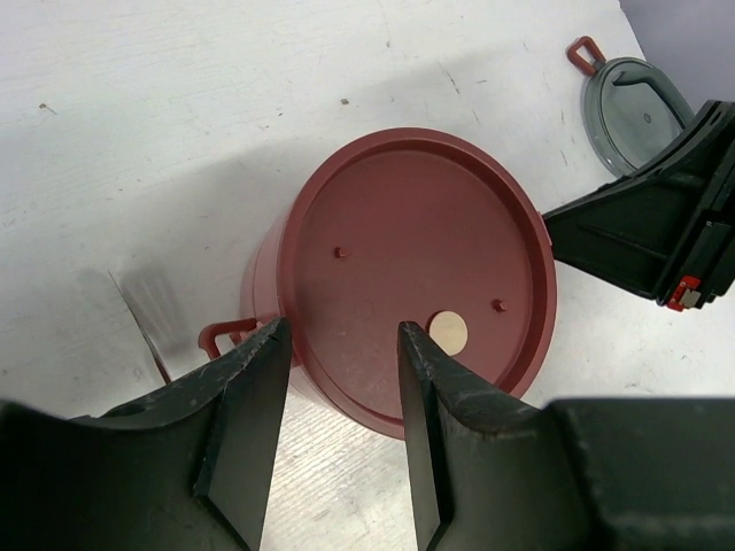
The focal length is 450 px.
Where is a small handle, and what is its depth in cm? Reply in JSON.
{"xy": [586, 43], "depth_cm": 47.0}
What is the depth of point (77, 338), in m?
0.271
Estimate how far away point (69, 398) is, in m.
0.265
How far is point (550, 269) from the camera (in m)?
0.233
